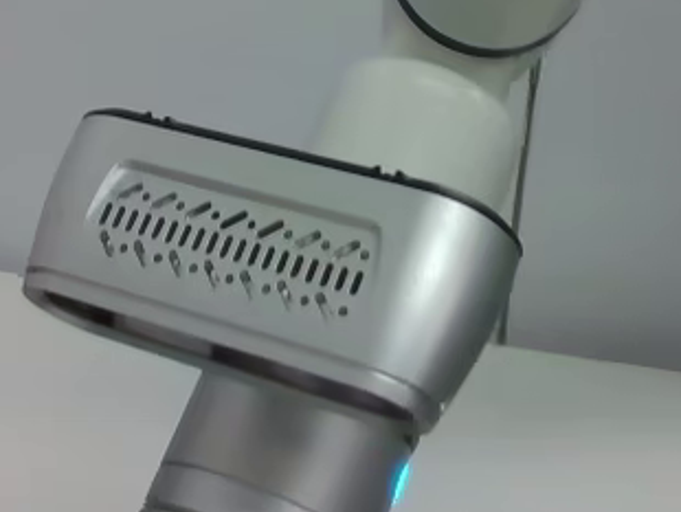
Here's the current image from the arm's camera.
Operator: Tell me which of the spot at pixel (64,484) and the spot at pixel (273,418) sits nearer to the lens.
Robot: the spot at pixel (273,418)
Operator: If I drew a straight line from the spot at pixel (154,29) to the spot at pixel (99,409), how long would it be?
Robot: ~27.0cm
Operator: What is the Euclidean distance between the spot at pixel (64,484) and the spot at pixel (80,361)?
Robot: ~15.1cm
Operator: Estimate the distance from the camera to the spot at pixel (154,29).
Robot: ~86.4cm
Operator: What distance separates the spot at pixel (273,418) from the spot at pixel (581,82)?
Robot: ~54.6cm
Operator: depth from camera for the spot at pixel (581,82)
Robot: ~83.7cm
Operator: Which of the spot at pixel (99,409) or the spot at pixel (128,14) is the shorter distance from the camera?
Robot: the spot at pixel (99,409)
Operator: distance camera the spot at pixel (80,361)
Robot: ~78.5cm
